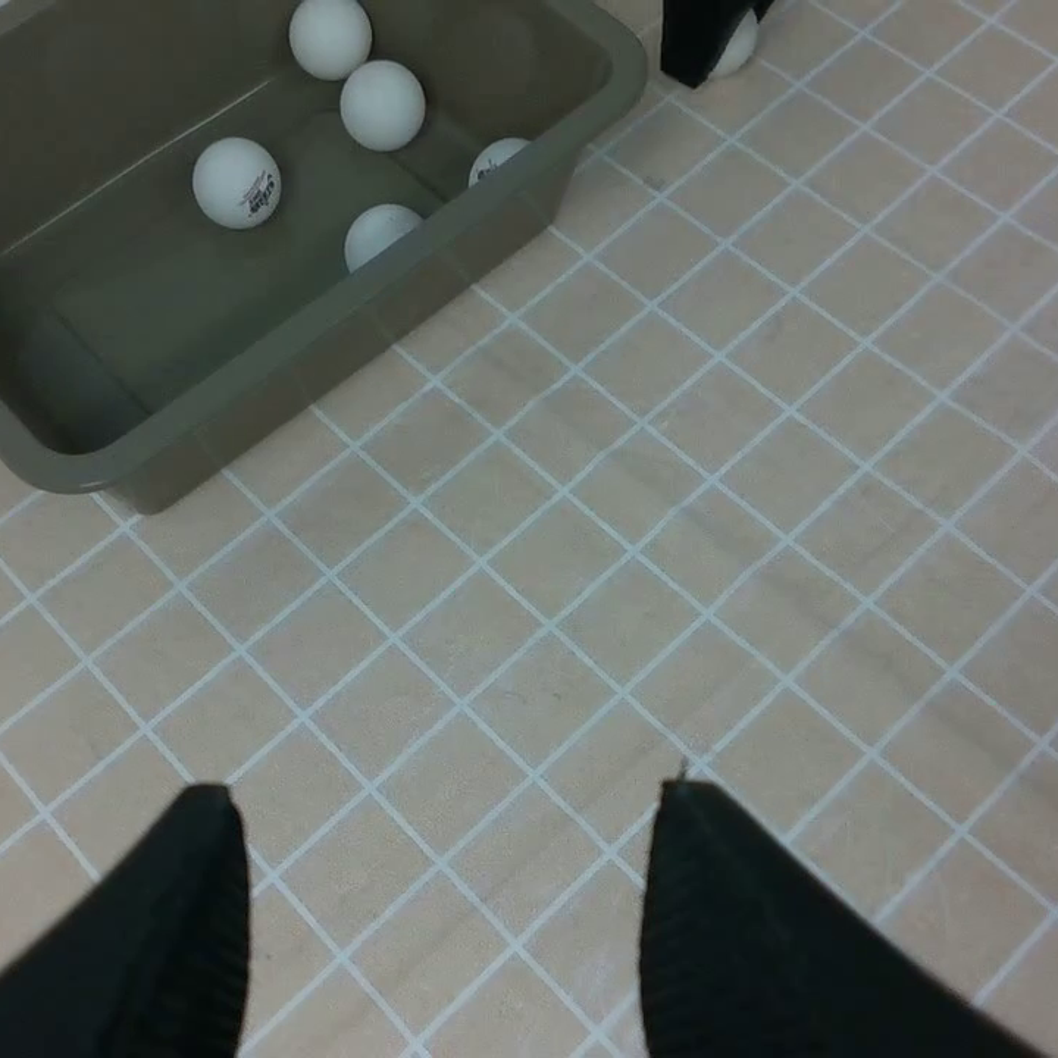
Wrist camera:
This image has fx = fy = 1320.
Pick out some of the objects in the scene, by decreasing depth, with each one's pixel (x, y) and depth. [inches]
1. white ball: [382, 105]; 24.0 in
2. white ball: [237, 184]; 23.3 in
3. white ball: [379, 227]; 22.6 in

